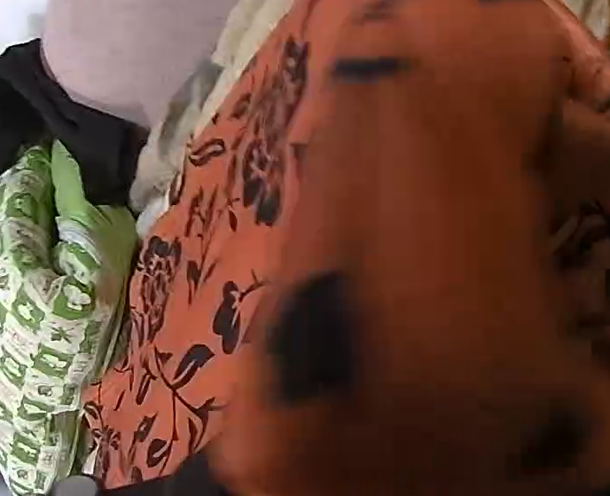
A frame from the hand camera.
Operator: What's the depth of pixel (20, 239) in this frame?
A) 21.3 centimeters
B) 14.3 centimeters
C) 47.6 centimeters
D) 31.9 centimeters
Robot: C
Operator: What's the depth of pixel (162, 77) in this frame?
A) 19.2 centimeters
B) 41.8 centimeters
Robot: B
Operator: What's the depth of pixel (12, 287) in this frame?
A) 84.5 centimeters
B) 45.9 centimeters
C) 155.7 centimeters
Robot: B
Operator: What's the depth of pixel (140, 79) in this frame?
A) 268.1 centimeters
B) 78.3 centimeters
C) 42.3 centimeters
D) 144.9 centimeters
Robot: C
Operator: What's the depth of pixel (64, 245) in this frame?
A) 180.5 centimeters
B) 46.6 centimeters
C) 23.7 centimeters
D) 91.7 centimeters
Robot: B
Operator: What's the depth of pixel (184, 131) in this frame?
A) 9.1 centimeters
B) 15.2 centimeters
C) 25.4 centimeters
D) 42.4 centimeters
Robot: D
